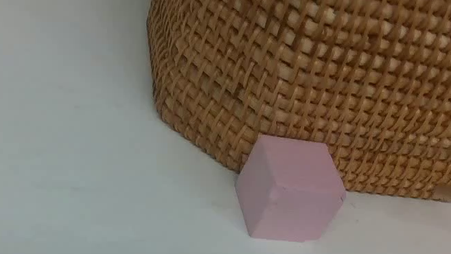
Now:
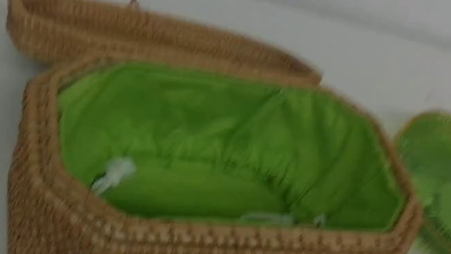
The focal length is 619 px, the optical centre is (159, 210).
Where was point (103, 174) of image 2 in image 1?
hidden
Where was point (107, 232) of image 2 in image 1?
out of view
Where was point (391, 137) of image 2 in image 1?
out of view
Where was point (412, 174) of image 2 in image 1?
out of view
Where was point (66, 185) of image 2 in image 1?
out of view
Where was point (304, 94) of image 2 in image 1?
out of view
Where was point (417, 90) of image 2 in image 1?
out of view
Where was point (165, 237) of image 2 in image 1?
out of view
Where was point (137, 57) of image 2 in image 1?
out of view
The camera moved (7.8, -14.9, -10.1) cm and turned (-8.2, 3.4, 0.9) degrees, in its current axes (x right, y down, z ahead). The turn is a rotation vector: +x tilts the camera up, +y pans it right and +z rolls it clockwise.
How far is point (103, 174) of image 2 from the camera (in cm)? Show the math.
In image 1: hidden, so can't triangulate
Depth by eye ≈ 46.6 cm
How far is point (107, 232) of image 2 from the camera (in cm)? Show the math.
In image 1: out of view, so can't triangulate
Depth by eye ≈ 32.5 cm
